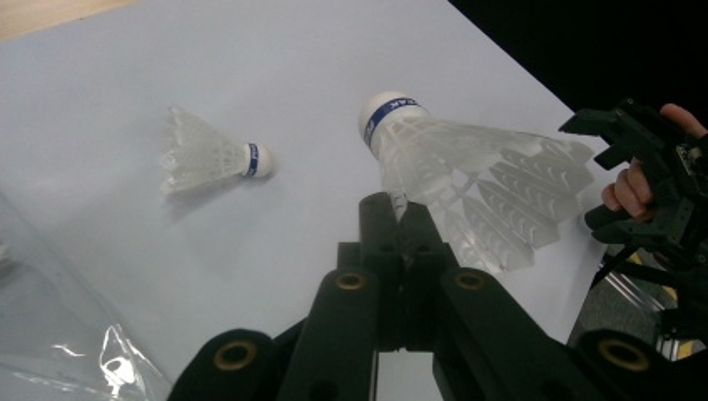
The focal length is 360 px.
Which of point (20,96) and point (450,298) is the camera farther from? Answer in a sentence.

Ranking point (20,96) and point (450,298) by depth, the farther comes out as point (20,96).

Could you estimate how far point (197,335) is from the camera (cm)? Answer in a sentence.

The distance from the camera to point (197,335) comes out to 23.9 centimeters.

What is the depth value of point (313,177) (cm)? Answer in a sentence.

Point (313,177) has a depth from the camera of 31.6 centimeters.

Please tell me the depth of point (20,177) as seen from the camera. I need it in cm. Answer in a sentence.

The camera sees point (20,177) at a depth of 24.2 centimeters.

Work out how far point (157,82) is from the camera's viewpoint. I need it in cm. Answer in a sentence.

In camera coordinates, point (157,82) has a depth of 30.4 centimeters.

